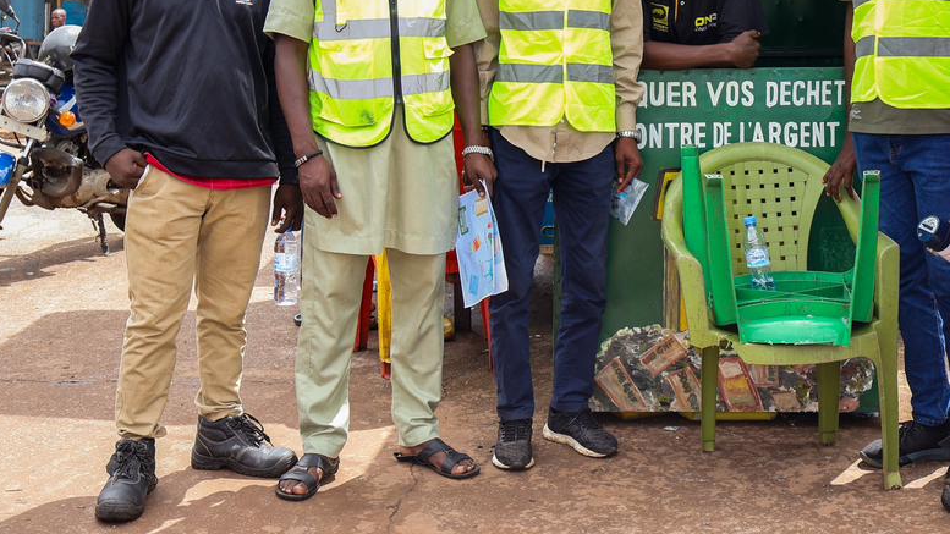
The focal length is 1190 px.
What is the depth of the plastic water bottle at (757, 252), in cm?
407.0
